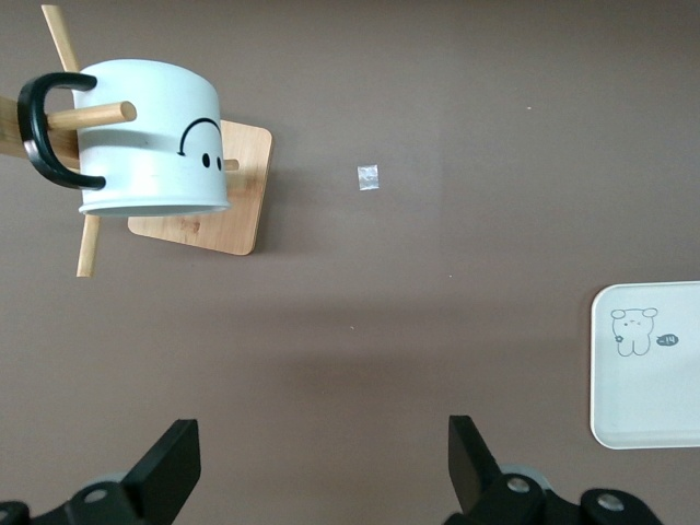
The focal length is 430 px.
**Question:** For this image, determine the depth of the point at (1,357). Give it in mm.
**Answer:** roughly 554 millimeters

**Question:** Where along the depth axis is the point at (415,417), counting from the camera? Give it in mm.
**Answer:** roughly 554 millimeters

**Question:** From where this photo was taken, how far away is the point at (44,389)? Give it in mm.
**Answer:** roughly 557 millimeters

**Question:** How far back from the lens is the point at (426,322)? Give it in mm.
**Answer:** roughly 544 millimeters

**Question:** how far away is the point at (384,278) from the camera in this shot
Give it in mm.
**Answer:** roughly 540 millimeters

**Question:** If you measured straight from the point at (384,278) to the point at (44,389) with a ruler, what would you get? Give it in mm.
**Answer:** roughly 474 millimeters

